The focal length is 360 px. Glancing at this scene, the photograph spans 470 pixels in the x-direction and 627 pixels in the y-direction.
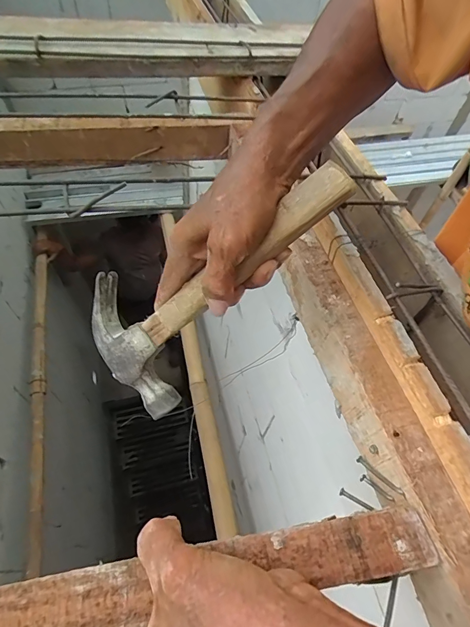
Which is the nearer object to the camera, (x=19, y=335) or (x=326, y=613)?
(x=326, y=613)

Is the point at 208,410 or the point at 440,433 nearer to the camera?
the point at 440,433

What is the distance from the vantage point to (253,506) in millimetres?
1301

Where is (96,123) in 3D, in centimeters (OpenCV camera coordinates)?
(-19.5, -26.7, 50.2)

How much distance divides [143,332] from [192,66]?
481 millimetres

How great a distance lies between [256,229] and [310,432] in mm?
492

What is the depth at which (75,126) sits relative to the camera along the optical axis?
505 millimetres

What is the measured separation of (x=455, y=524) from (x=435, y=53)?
347mm

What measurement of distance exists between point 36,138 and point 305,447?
2.205 ft

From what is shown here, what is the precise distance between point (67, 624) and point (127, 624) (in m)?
0.03

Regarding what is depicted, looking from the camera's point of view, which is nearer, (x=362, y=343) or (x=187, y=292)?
(x=187, y=292)

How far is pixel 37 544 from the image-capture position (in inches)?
47.23

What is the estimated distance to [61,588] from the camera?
20.9 centimetres

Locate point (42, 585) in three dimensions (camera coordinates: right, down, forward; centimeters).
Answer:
(-11.3, 16.0, 21.0)

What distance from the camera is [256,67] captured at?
57.8cm

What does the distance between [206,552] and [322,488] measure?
19.21 inches

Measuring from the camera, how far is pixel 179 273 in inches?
11.11

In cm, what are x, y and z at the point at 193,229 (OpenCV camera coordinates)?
(-3.0, -6.1, 25.7)

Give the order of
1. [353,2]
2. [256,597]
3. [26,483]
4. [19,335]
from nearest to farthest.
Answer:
[256,597], [353,2], [26,483], [19,335]

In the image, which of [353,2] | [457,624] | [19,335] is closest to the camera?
[457,624]

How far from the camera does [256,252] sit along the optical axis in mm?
267

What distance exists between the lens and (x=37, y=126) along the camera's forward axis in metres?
0.49

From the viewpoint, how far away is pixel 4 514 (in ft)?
4.04
